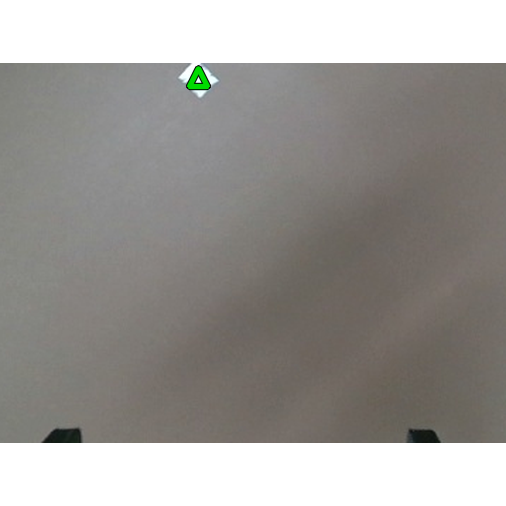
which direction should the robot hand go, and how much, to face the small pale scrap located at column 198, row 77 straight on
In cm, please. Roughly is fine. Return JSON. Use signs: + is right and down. {"right_cm": -7, "down_cm": -18}
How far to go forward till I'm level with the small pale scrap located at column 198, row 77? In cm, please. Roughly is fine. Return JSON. {"estimate_cm": 40}
